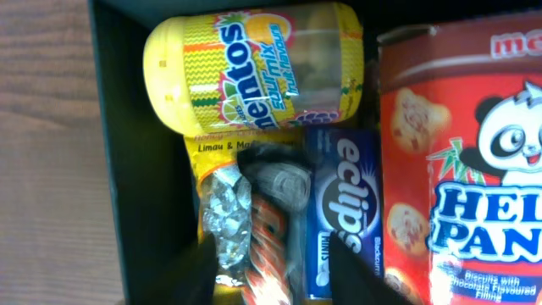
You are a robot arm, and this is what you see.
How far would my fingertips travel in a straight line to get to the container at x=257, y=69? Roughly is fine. 7 cm.
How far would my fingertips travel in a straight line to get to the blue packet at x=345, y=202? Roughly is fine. 5 cm.
